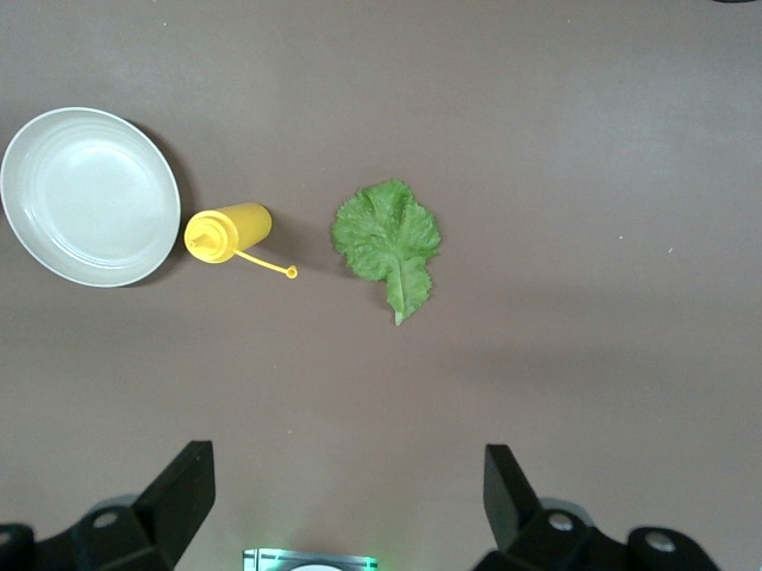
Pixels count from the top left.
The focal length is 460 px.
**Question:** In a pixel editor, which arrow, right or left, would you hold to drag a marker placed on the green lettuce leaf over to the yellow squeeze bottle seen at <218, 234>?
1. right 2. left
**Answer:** 2.

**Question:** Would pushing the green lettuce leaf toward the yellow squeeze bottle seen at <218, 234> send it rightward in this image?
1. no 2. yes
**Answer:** 1.

